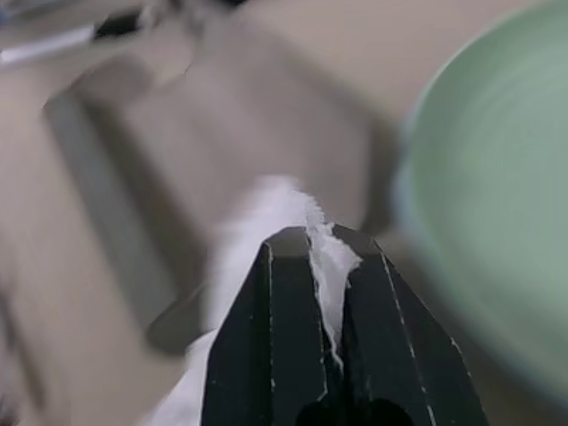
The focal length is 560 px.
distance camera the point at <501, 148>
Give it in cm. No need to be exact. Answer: approximately 22 cm
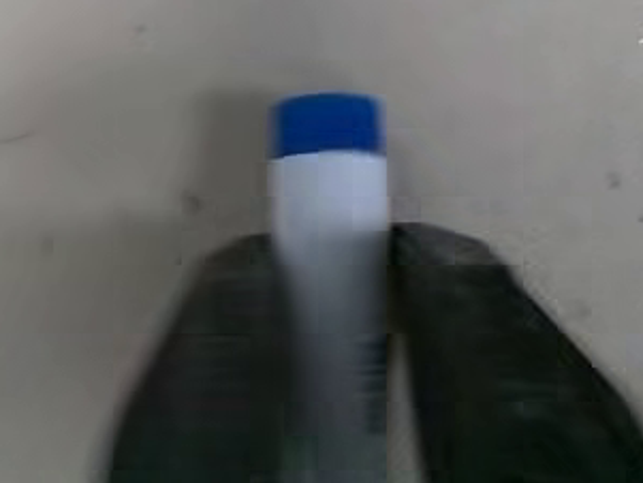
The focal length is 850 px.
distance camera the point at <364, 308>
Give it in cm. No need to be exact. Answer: approximately 10 cm
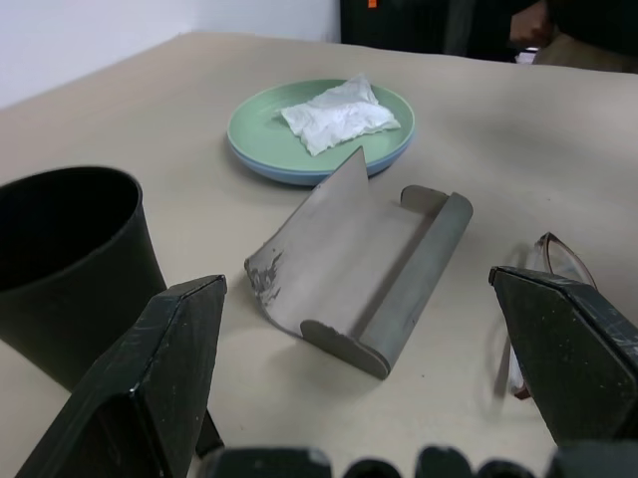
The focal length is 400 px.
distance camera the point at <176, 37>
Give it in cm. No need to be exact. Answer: approximately 79 cm
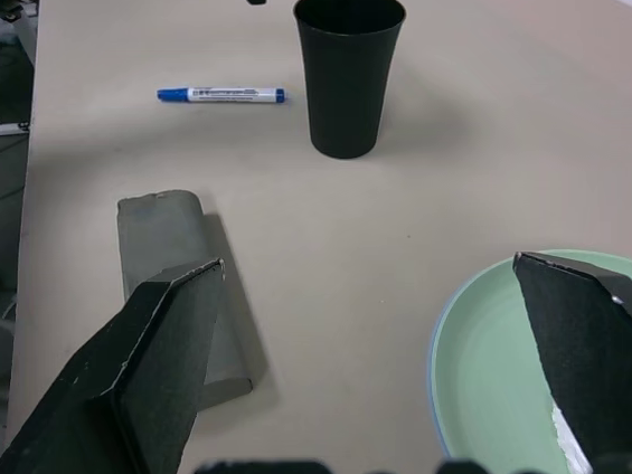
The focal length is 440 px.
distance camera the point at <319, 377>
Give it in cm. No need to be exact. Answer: approximately 26 cm
